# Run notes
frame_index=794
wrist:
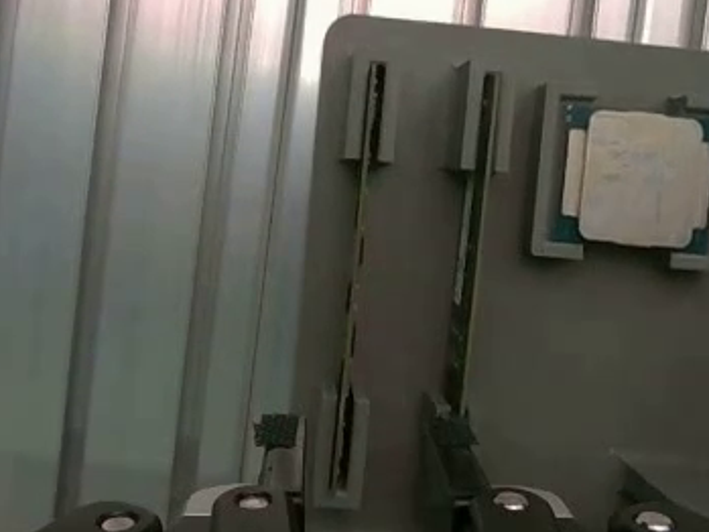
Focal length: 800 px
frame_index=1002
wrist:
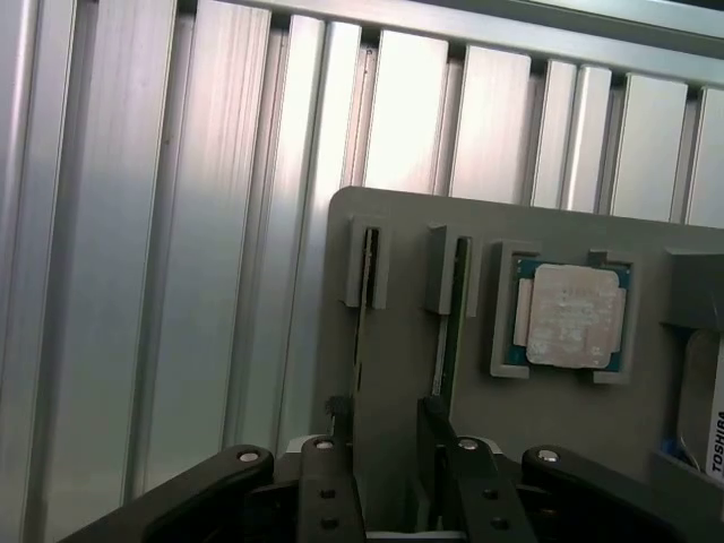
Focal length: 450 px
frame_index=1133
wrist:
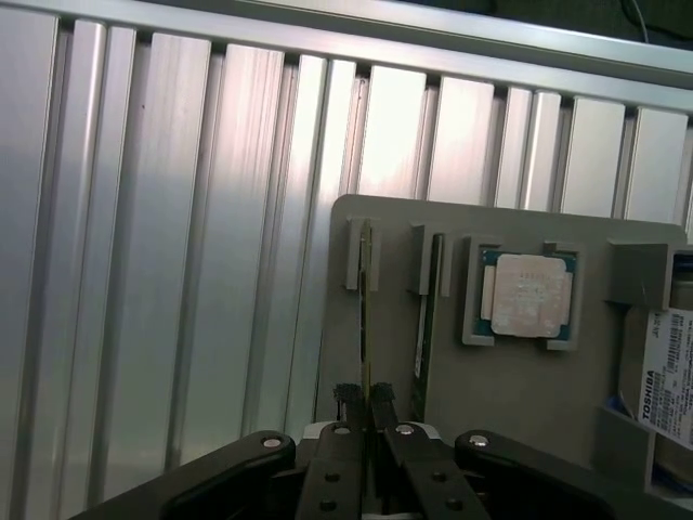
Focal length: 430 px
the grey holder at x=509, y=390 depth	0.238 m.
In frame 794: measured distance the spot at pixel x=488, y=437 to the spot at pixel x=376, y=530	0.050 m.
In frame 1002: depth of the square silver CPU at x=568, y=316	0.188 m.
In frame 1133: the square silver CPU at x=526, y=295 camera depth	0.224 m.
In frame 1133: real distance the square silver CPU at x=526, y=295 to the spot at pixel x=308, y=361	0.123 m.
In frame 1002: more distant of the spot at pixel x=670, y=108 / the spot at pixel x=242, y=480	The spot at pixel x=670, y=108.
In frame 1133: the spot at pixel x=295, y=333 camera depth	0.239 m.
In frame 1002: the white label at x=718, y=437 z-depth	0.182 m.
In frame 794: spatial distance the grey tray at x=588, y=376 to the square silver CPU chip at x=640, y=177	0.071 m.
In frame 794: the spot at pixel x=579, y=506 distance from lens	0.288 m.
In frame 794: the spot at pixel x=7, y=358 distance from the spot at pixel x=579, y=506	0.206 m.
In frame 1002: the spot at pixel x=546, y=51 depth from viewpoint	0.206 m.
